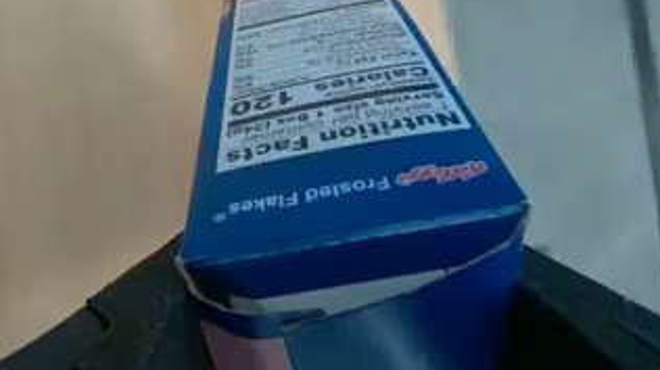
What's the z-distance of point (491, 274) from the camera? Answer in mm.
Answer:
78 millimeters.
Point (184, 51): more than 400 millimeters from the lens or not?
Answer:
No.
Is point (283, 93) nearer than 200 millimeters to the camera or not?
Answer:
Yes.
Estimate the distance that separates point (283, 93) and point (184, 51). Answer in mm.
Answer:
111 millimeters.
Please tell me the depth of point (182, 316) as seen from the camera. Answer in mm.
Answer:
77 millimeters.
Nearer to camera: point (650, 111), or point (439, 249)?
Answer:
Point (439, 249).
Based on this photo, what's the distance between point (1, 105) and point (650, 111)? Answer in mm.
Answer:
1826 millimeters.
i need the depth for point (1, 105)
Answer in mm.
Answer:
184 millimeters.
